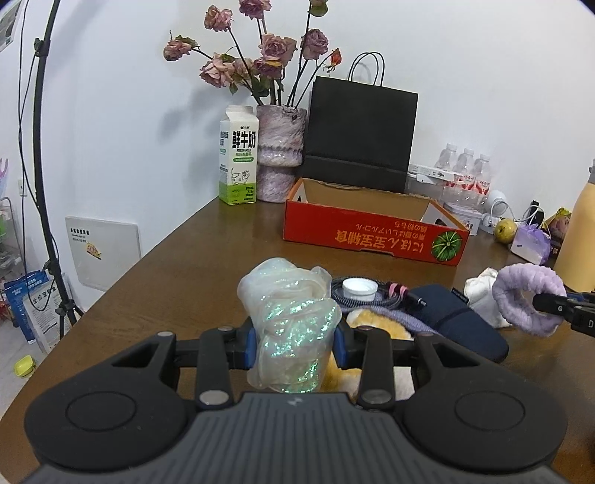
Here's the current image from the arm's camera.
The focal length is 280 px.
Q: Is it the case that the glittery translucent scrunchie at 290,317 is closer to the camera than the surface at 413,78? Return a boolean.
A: True
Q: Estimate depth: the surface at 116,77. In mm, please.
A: 656 millimeters
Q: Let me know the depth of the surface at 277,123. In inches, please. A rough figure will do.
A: 23 inches
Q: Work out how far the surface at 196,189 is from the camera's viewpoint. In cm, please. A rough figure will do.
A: 80 centimeters
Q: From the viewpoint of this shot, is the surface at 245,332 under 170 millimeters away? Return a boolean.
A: True
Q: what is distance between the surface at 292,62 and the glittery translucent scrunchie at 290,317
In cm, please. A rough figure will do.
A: 74 centimeters
